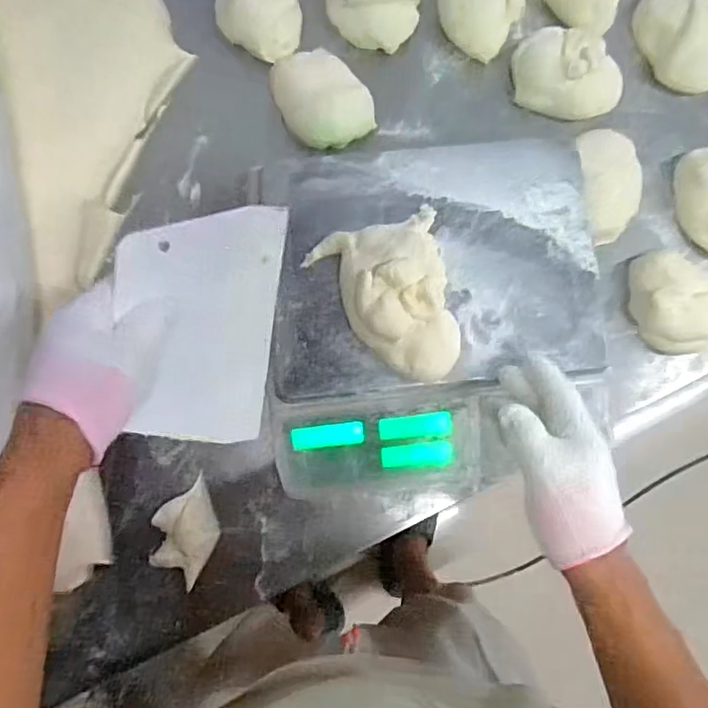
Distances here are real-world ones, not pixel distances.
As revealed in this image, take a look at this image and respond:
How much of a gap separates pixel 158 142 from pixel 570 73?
1.557 ft

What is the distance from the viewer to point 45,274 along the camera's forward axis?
1.962 feet

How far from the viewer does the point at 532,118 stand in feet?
2.212

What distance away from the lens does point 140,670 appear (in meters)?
0.562

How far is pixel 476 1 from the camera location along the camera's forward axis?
26.41 inches

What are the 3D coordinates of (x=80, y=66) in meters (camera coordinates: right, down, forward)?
(-0.297, -0.311, 0.644)

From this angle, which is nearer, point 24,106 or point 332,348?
point 332,348

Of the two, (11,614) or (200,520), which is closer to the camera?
(11,614)

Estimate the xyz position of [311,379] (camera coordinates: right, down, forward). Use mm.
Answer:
(-39, 24, 531)

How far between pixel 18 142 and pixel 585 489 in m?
0.616

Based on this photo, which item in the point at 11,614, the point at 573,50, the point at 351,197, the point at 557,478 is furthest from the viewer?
the point at 573,50

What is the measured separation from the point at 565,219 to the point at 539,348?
0.419ft

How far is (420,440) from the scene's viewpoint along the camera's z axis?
1.828ft

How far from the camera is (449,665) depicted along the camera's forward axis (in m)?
0.548

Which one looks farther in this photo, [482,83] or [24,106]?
[482,83]

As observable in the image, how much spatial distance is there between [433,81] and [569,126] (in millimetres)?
168

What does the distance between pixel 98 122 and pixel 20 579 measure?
505 mm

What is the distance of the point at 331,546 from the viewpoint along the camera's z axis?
0.608m

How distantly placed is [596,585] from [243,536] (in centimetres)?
36.4

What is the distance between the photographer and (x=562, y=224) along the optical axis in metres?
0.543

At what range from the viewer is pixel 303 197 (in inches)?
21.53

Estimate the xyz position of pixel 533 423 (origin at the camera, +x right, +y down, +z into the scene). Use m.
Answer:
(0.128, 0.050, 0.408)

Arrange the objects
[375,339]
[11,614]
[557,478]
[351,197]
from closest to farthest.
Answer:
[11,614]
[557,478]
[375,339]
[351,197]
